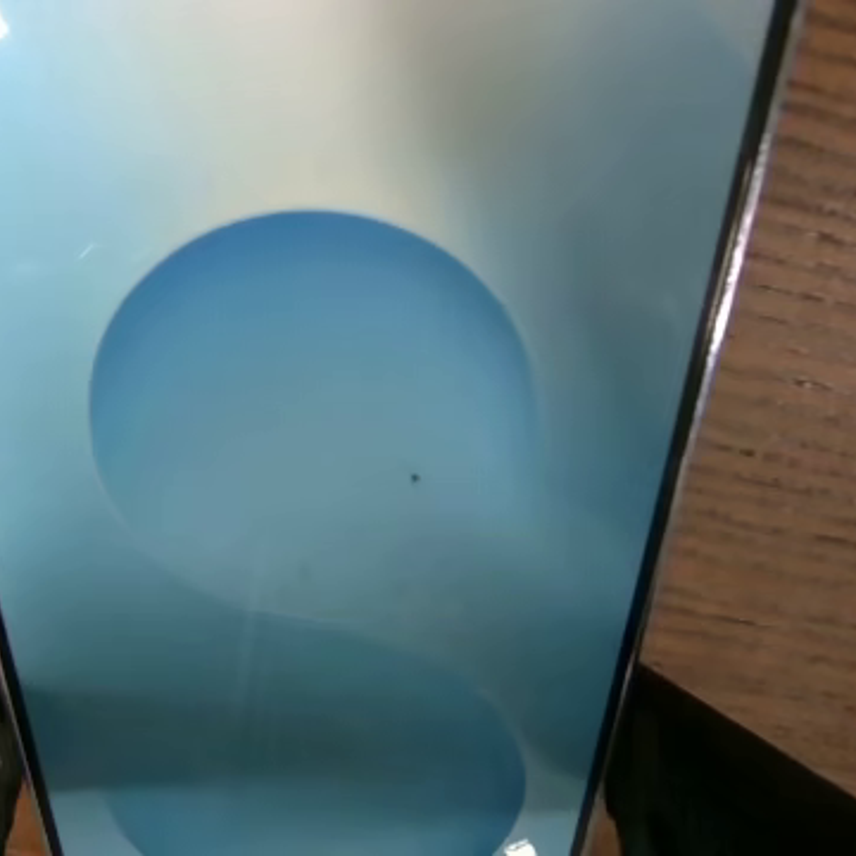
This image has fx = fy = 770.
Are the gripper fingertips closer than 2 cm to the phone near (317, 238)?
no
